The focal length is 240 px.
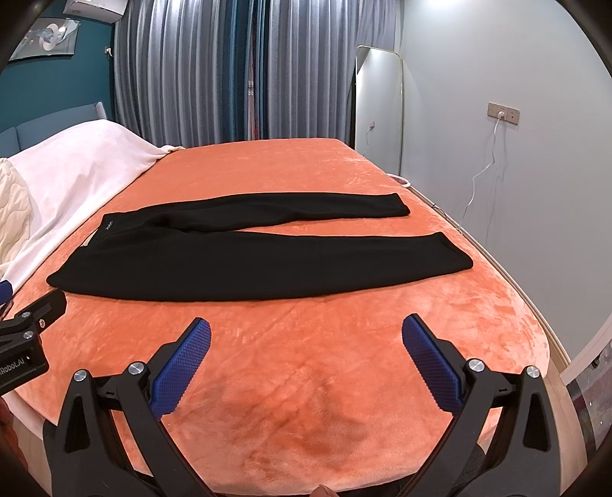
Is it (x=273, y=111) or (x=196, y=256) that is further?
(x=273, y=111)

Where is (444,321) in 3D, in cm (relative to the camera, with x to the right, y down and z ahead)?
(18.6, 9.7, 26.7)

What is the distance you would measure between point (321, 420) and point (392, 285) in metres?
0.222

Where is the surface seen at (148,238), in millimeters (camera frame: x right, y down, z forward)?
(-331, -23, 420)

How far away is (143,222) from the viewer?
451 mm

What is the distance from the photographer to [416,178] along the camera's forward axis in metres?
1.883

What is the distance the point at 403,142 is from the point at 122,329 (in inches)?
96.10

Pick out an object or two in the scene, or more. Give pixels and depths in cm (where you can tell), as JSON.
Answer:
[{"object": "pants", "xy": [260, 252], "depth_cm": 39.3}, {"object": "bedspread", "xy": [306, 382], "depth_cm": 21.3}, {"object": "tall mirror", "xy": [379, 111]}]

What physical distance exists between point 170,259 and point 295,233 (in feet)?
0.805

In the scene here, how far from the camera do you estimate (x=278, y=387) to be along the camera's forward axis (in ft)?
0.683

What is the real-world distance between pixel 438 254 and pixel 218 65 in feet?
7.220

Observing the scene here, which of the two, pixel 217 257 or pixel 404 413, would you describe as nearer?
pixel 404 413

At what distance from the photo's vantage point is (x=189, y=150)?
1395 mm

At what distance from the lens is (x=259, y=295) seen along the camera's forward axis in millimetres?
317

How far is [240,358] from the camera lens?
9.28 inches

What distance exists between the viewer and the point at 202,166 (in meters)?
0.985

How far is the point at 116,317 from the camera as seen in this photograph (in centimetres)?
27.2

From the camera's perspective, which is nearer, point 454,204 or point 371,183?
point 371,183
